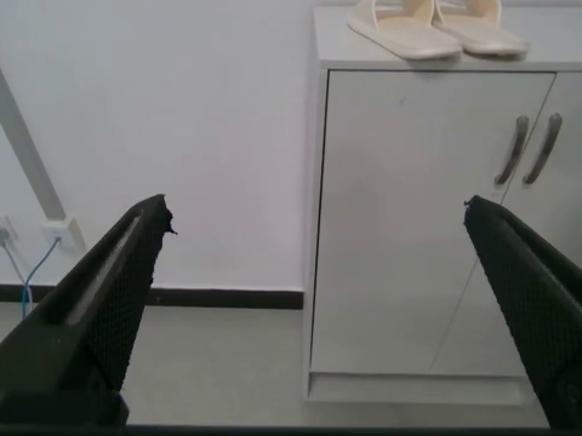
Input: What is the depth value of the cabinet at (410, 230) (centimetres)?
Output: 46.6 centimetres
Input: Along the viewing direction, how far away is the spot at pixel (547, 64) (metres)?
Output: 0.352 metres
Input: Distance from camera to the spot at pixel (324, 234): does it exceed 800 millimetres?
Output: no
